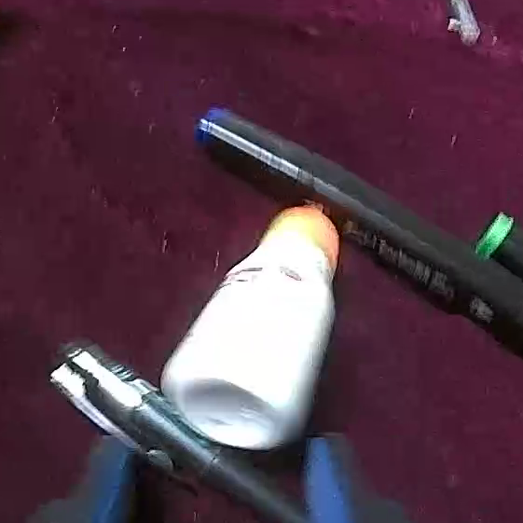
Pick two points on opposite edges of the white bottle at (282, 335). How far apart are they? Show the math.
Actual span ≈ 2.8 cm
Endpoints: (215, 291), (321, 361)
Span in pixels = sqrt((321 - 215)^2 + (361 - 291)^2) = 127 px
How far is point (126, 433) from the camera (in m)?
0.13
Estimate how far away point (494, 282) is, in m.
0.15
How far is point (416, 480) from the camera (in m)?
0.13
